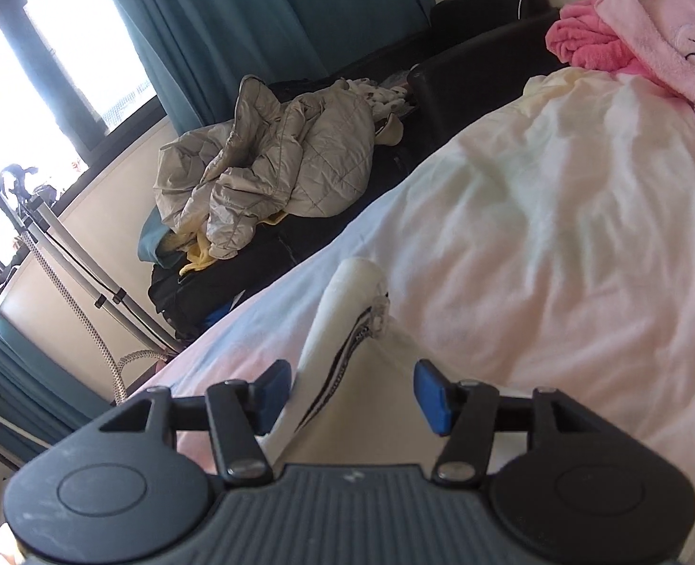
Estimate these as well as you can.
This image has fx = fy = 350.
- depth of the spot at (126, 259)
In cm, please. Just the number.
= 121.6
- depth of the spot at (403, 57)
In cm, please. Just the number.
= 126.8
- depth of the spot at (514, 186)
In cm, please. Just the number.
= 28.0
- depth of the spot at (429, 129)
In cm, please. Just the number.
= 82.2
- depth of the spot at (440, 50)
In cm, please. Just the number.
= 128.6
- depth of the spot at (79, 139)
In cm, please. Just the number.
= 104.4
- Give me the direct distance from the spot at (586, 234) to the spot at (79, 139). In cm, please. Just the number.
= 160.3
